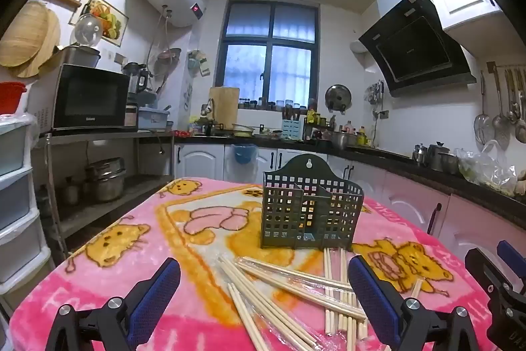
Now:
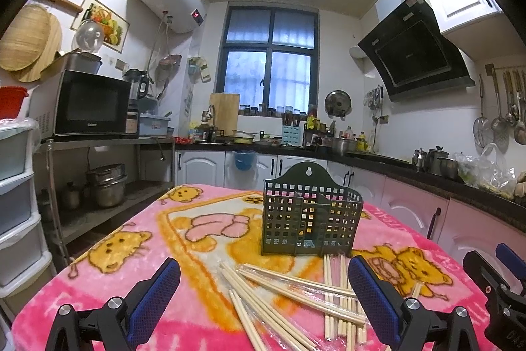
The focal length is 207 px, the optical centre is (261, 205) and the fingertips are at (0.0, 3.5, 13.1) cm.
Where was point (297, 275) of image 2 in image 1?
[297, 268]
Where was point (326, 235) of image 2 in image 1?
[327, 228]
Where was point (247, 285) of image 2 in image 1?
[247, 279]
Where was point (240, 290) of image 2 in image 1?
[239, 284]
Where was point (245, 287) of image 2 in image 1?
[245, 281]
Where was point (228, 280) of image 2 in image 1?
[227, 274]
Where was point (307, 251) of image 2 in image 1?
[307, 245]
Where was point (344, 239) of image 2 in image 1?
[344, 232]
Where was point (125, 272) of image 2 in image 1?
[123, 266]
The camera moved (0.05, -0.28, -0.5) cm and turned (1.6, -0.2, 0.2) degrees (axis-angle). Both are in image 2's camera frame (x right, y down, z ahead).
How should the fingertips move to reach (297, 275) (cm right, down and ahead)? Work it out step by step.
Match in image 1: (297, 268)
Lens distortion: small
With the camera's turn undone = (297, 268) rotated by (-1.6, 0.2, -0.2) degrees = (298, 274)
Disparity in x = 298 - 297 = 1 px, too small to triangulate
Estimated depth ≈ 30.0 cm
Right of the camera ≈ 5.6 cm
Down from the camera ≈ 10.7 cm
Offset = (right, down, depth) - fingertips = (5.6, 10.7, 30.0) - (0.0, 3.5, 13.1) = (5.6, 7.2, 16.9) cm
If I closed now, would that point be between the fingertips? no
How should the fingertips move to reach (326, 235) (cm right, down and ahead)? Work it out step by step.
Match in image 1: (327, 228)
Lens distortion: small
With the camera's turn undone = (327, 228) rotated by (-1.6, 0.2, -0.2) degrees = (328, 234)
Disparity in x = 328 - 326 = 2 px, too small to triangulate
Estimated depth ≈ 35.0 cm
Right of the camera ≈ 11.7 cm
Down from the camera ≈ 5.4 cm
Offset = (right, down, depth) - fingertips = (11.7, 5.4, 35.0) - (0.0, 3.5, 13.1) = (11.7, 1.9, 21.9) cm
If I closed now, would that point be between the fingertips? no
